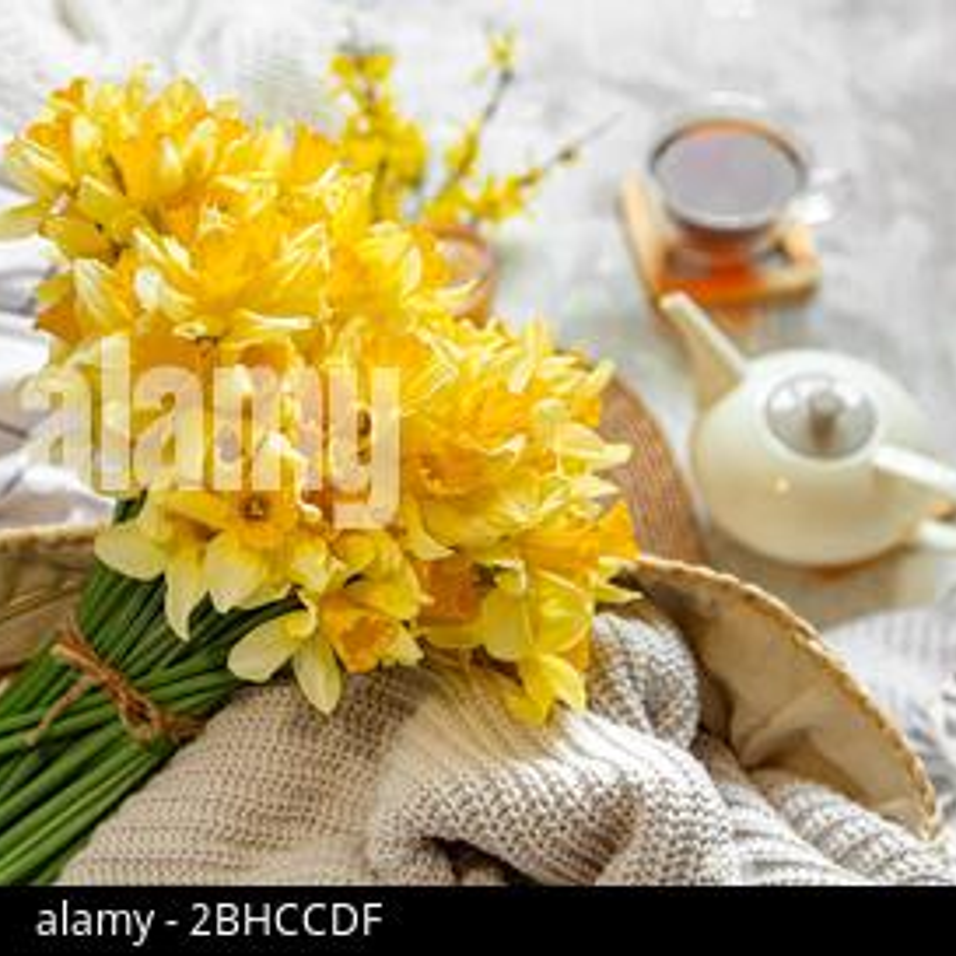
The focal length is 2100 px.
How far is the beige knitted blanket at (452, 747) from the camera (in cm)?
83.5
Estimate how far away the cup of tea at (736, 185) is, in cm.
150.1
